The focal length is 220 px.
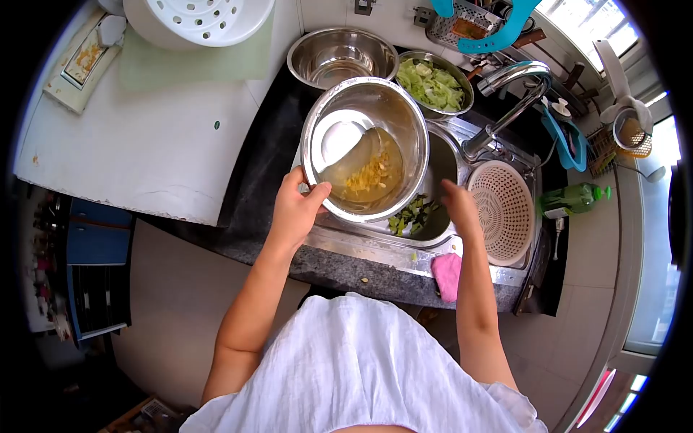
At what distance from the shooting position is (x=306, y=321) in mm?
298

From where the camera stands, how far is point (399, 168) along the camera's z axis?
43.2 cm

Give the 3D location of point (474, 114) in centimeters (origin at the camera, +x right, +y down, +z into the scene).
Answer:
(40.2, -32.5, 57.7)

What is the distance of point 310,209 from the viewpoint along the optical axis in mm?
282

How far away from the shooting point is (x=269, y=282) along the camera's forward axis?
0.28 metres

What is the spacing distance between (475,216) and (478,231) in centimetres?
3.4

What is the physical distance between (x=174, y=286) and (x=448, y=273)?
8.358 ft

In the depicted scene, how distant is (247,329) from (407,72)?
0.68 m

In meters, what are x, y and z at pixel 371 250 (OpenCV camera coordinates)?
(0.048, 0.079, 0.496)

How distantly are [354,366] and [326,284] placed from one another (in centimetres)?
27.8

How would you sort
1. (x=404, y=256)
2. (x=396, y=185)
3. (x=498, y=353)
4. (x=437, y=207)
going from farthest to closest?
(x=437, y=207)
(x=404, y=256)
(x=396, y=185)
(x=498, y=353)

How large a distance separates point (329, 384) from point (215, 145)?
0.43m

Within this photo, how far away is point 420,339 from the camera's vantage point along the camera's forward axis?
0.28 m

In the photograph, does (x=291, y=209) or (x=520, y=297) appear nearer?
(x=291, y=209)

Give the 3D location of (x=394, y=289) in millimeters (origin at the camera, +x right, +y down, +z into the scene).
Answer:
(104, 173, 491)

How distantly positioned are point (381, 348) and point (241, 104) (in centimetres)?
51.3

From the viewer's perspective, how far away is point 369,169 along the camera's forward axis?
0.44m

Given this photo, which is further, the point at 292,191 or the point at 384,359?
the point at 292,191

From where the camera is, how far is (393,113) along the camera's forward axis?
1.223ft

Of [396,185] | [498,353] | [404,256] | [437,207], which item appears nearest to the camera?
[498,353]

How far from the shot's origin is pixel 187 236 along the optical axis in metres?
0.48

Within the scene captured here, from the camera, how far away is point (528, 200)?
0.54 m
